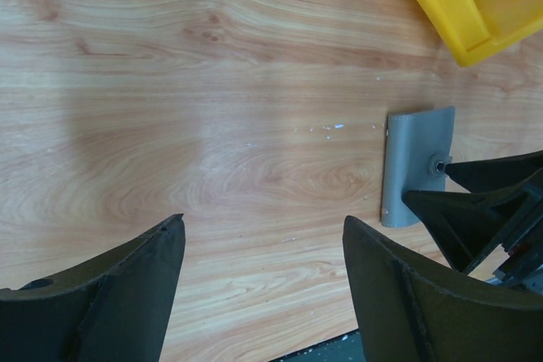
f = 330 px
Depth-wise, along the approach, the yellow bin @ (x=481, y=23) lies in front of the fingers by 0.173 metres.
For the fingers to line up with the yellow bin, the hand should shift 0.167 metres to the right.
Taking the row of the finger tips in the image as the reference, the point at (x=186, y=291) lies below it.
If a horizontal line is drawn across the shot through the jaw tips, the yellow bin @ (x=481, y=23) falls above it.
